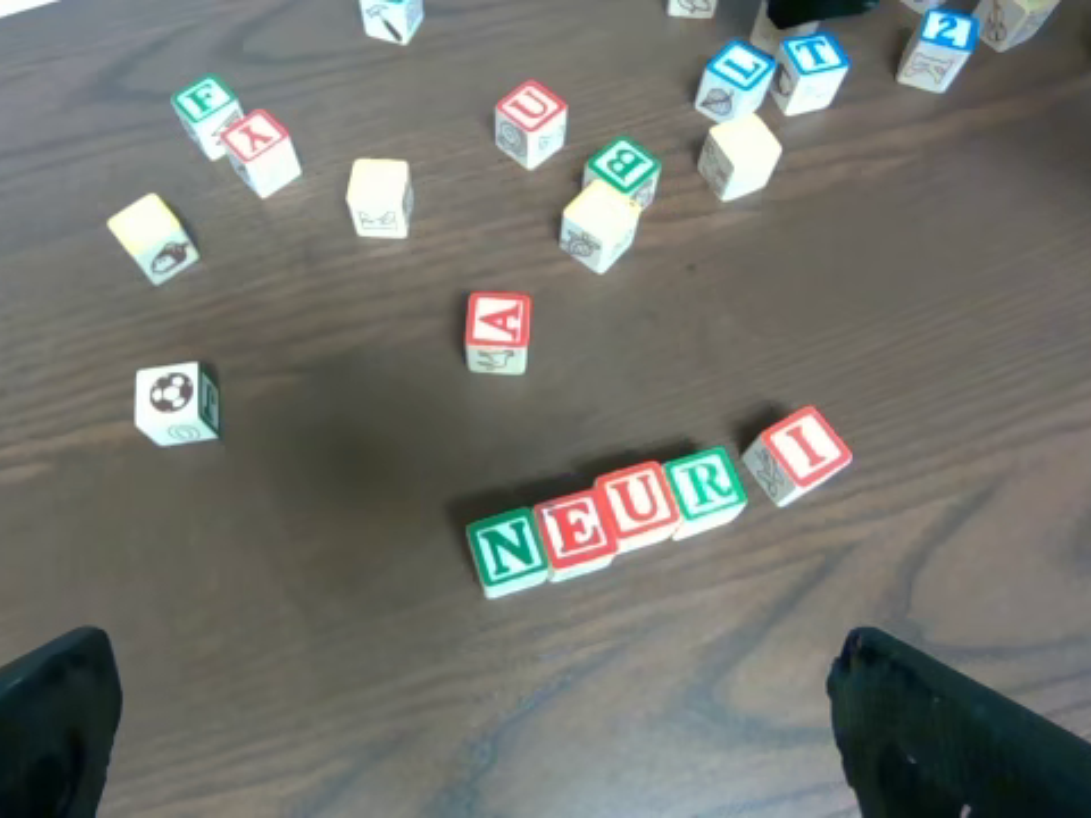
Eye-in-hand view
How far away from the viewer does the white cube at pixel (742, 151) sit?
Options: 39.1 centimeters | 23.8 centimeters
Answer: 39.1 centimeters
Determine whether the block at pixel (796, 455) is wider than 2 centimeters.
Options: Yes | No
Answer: Yes
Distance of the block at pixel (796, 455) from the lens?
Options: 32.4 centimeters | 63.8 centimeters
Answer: 32.4 centimeters
